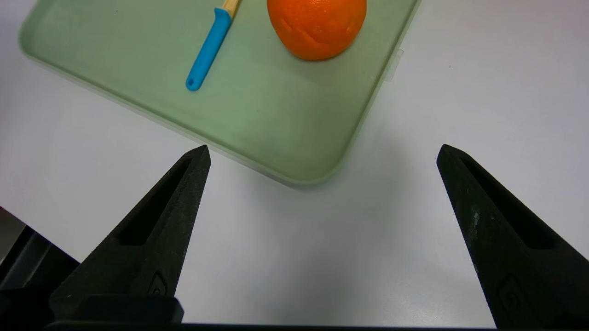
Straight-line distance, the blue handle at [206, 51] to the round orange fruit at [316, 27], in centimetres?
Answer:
They're about 11.8 cm apart.
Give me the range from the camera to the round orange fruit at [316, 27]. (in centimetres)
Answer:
Maybe 20.1 cm.
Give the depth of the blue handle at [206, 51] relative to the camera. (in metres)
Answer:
About 0.270 m from the camera.
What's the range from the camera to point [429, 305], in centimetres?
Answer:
20.1 cm.
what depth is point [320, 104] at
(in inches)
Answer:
Roughly 9.7 in from the viewpoint.
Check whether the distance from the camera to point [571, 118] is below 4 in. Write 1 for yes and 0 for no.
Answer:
0
